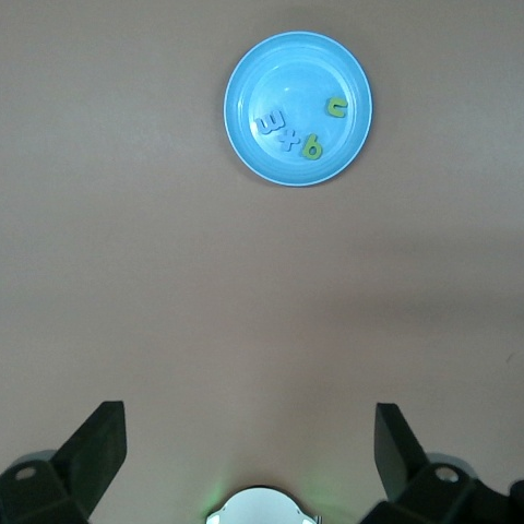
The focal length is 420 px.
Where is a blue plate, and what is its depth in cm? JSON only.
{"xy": [252, 142], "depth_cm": 59.2}
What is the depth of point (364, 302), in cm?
64.2
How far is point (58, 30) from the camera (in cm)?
57.9
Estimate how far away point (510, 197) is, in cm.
60.6
